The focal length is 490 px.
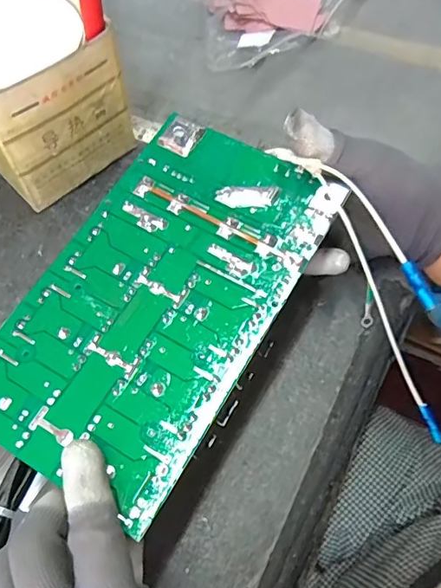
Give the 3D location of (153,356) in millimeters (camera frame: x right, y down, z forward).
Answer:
(-35, 33, 252)

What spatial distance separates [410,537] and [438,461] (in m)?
0.090

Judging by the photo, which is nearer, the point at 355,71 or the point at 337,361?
the point at 337,361

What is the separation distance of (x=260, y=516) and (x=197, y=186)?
20.6cm

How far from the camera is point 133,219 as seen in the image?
0.293 metres

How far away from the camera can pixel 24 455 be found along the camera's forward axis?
8.94 inches

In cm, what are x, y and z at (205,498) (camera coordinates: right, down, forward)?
(-0.9, 12.9, 30.0)

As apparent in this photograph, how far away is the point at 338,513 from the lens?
17.64 inches

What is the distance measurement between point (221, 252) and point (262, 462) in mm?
137

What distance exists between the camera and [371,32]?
507mm

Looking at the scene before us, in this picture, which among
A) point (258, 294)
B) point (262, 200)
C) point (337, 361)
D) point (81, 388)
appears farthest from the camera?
point (337, 361)

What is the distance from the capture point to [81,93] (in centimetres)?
35.1

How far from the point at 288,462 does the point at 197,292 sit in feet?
0.423

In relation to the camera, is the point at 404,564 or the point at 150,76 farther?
the point at 150,76

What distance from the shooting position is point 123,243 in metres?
0.285

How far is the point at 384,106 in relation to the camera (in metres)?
0.452

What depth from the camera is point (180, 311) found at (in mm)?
264

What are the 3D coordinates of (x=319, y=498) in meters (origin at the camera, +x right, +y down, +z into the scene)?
(0.062, 0.129, 0.305)

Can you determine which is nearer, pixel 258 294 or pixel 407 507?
pixel 258 294

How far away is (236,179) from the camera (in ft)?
1.007

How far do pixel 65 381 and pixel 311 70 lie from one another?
37.5 cm

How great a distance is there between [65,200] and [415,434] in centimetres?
39.8

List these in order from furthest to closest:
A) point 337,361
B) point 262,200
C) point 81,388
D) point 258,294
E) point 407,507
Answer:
point 407,507
point 337,361
point 262,200
point 258,294
point 81,388
